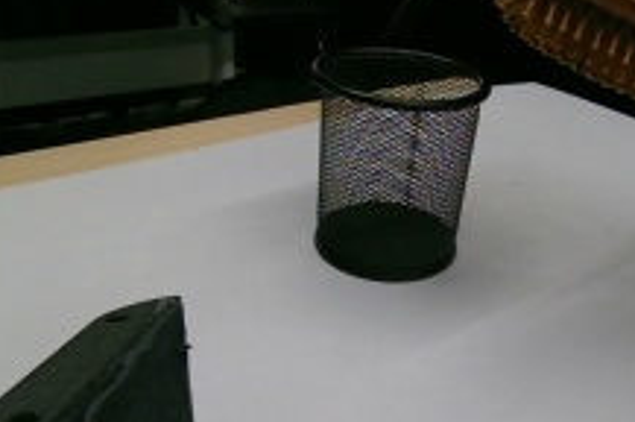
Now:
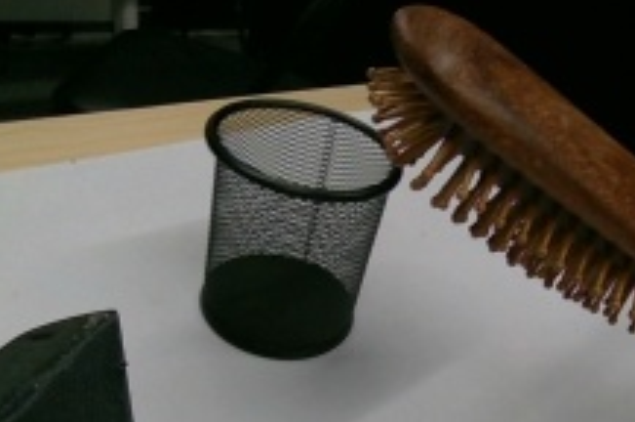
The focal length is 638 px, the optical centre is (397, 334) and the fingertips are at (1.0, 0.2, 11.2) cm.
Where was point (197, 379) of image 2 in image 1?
[315, 305]
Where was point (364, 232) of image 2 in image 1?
[463, 147]
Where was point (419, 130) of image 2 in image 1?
out of view
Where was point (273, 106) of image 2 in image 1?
[369, 55]
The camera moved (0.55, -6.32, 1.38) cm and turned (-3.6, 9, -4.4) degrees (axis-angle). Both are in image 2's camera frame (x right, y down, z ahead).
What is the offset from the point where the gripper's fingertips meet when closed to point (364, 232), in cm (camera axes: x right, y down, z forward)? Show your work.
Same point in image 1: (463, 147)
Lens distortion: small
Without the rotation = (463, 147) rotated by (3.6, -9, 4.4) degrees = (379, 106)
Shift in y = 106 − 232 = -126 px
Pixels from centre = 106 − 334 = -228 px
Depth = (focal length × move down − pixels from centre × move ahead) / shift = (638 × (-6.32) − (-228) × 1.38) / (-126) = (-4032.16 − (-314.64)) / (-126) = -3717.52 / (-126) = 29.5 cm
Right of the camera = (x − centre x) × depth / focal length = (364 − 397) × 29.5 / 638 = -1.5 cm
Down from the camera = (y − centre y) × depth / focal length = (232 − 334) × 29.5 / 638 = -4.7 cm
From the fingertips = (right, down, depth) − fingertips = (-1.5, -4.7, 29.5) − (1.0, 0.2, 11.2) = (-2.5, -4.9, 18.3) cm
Is that point where the fingertips would close? no
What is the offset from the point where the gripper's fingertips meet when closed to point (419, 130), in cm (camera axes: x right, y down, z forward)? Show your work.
Same point in image 1: out of view, so can't triangulate
Estimated depth ≈ 16.9 cm
Right of the camera = (x − centre x) × depth / focal length = (419 − 397) × 16.9 / 638 = 0.6 cm
Down from the camera = (y − centre y) × depth / focal length = (130 − 334) × 16.9 / 638 = -5.4 cm
From the fingertips = (right, down, depth) − fingertips = (0.6, -5.4, 16.9) − (1.0, 0.2, 11.2) = (-0.4, -5.6, 5.7) cm
Is that point where the fingertips would close? no
